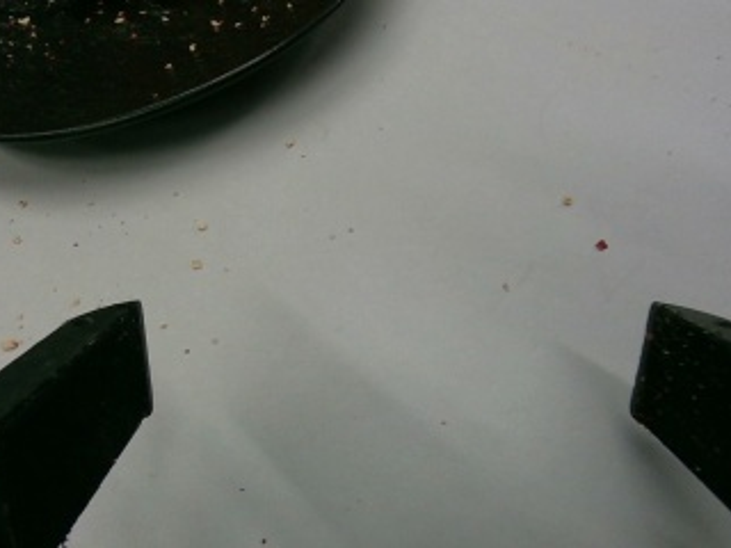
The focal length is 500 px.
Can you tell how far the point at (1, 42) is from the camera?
~19.7 cm
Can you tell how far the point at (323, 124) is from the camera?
~16.2 cm
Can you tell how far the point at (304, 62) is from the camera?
~18.1 cm
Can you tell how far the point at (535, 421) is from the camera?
~10.5 cm
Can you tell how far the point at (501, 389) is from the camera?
~10.9 cm
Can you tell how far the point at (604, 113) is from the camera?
~14.8 cm
